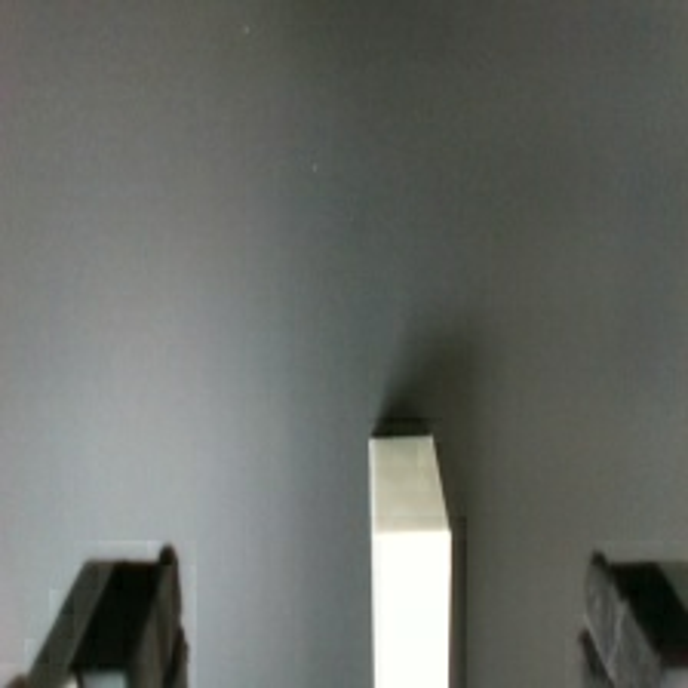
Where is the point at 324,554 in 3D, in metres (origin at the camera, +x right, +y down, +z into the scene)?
(-0.009, 0.042, 0.169)

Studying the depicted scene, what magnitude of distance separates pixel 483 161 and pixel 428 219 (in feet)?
0.059

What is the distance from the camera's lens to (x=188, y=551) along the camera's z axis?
6.65 inches

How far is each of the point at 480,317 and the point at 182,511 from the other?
105mm

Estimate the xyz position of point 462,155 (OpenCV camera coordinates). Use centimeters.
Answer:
(3.3, -3.0, 14.0)

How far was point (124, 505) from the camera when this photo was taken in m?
0.165

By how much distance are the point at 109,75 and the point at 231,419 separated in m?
0.067

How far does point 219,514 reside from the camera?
6.53 inches

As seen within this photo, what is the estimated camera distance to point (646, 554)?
167 millimetres

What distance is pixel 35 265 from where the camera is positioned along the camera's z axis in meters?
0.148

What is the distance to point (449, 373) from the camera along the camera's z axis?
6.08 inches

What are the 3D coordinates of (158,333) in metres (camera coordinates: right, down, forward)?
(-0.060, -0.001, 0.152)

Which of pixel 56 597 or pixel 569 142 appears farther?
pixel 56 597

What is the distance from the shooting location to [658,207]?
143mm

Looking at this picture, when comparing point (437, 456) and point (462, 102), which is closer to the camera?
point (462, 102)

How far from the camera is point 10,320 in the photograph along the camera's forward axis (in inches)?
5.99

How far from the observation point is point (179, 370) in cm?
15.5

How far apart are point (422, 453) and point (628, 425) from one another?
0.222 ft

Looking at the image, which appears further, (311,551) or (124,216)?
(311,551)

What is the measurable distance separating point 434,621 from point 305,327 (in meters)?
0.062

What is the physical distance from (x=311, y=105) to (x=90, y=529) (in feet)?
0.367
